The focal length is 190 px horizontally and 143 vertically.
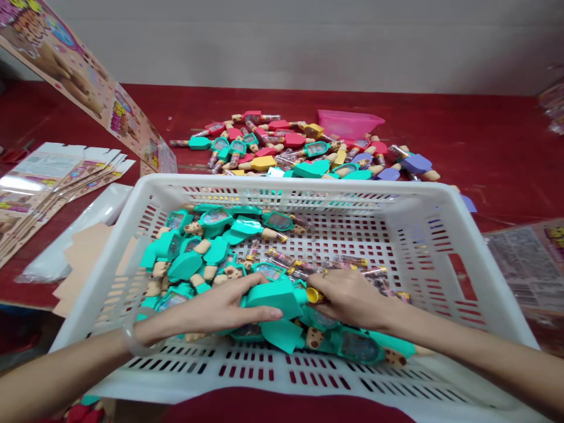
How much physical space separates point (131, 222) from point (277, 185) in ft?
0.945

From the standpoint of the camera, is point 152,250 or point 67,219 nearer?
point 152,250

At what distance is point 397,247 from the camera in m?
0.503

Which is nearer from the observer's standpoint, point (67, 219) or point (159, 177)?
point (159, 177)

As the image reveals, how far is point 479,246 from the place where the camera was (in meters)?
0.328

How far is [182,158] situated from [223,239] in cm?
42.4

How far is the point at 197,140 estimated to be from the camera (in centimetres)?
60.3

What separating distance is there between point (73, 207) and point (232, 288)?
645 mm

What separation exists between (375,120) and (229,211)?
1.960ft

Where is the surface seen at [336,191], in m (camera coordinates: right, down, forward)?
(0.108, -0.053, 0.398)

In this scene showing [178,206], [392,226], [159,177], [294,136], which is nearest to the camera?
[159,177]

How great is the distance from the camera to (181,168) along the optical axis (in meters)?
0.576

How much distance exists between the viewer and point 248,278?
0.809 ft

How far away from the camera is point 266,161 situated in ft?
1.834

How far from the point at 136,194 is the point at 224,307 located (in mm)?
304

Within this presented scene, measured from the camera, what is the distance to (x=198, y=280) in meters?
0.372

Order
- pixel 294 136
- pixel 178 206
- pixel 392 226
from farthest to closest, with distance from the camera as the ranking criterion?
pixel 294 136, pixel 392 226, pixel 178 206

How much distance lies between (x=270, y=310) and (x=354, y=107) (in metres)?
0.944

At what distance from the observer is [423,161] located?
606mm

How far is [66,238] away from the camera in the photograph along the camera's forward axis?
0.405 metres

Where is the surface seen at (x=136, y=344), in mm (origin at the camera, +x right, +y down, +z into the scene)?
(-158, 192, 180)

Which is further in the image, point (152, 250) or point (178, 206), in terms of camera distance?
point (178, 206)

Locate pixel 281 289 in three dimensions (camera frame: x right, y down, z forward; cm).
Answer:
(-0.2, 13.3, 23.9)
